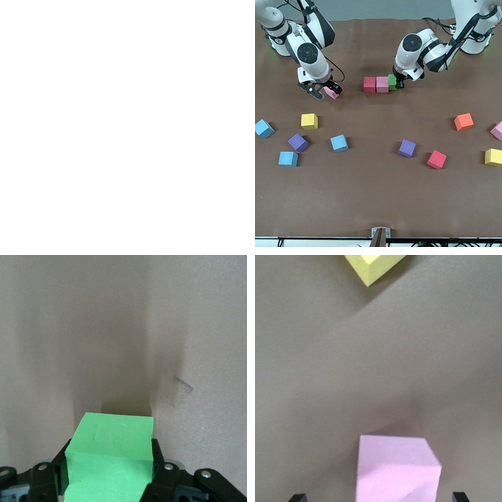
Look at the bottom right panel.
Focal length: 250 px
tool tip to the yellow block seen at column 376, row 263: 148 millimeters
